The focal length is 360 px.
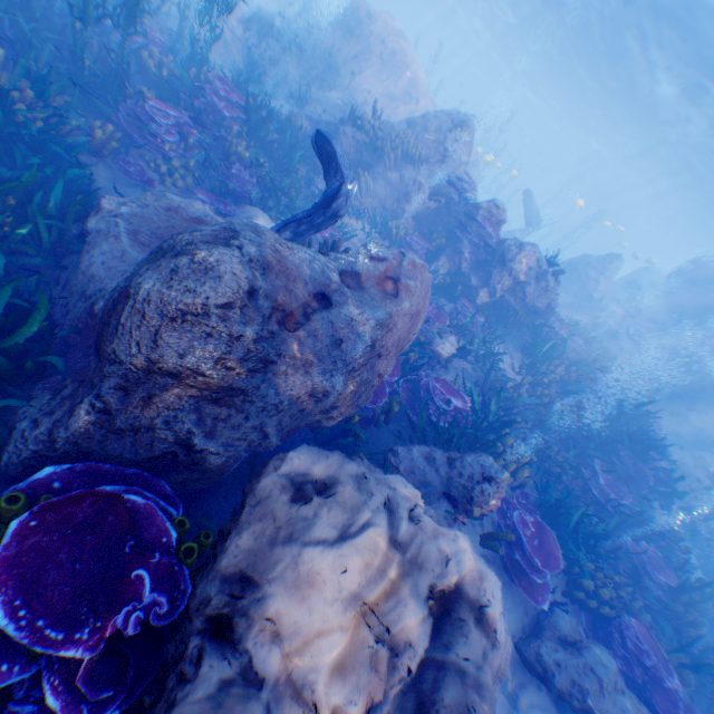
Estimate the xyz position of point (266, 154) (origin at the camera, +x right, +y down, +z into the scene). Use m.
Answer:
(-2.55, -5.69, 10.02)

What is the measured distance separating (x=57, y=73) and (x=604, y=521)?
15057mm

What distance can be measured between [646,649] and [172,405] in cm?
864

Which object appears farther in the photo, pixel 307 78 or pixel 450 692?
pixel 307 78

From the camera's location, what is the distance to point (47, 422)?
3.27 m

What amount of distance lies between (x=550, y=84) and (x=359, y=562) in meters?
49.9

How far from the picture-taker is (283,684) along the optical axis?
85.7 inches

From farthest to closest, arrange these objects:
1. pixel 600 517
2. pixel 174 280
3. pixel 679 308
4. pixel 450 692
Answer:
pixel 679 308 > pixel 600 517 > pixel 174 280 > pixel 450 692

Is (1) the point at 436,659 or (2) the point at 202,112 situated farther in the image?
(2) the point at 202,112

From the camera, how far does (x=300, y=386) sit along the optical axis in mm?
4477

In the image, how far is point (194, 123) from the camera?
27.7 ft

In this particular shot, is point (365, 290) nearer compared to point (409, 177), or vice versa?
point (365, 290)

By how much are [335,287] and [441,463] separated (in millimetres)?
3207

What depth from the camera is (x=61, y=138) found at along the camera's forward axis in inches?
270

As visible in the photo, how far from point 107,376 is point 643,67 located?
3128cm

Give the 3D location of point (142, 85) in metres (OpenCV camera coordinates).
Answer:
(-5.17, -6.55, 8.60)

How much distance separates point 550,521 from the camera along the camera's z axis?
7441mm

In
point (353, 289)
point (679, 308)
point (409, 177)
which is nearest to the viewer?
point (353, 289)

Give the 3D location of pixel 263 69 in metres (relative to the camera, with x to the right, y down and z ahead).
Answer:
(-5.17, -15.93, 19.80)

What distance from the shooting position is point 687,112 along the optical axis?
69.7ft

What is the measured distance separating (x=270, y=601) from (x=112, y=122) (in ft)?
32.7

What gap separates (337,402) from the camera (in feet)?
16.4

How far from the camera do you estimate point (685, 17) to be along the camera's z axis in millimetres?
15289
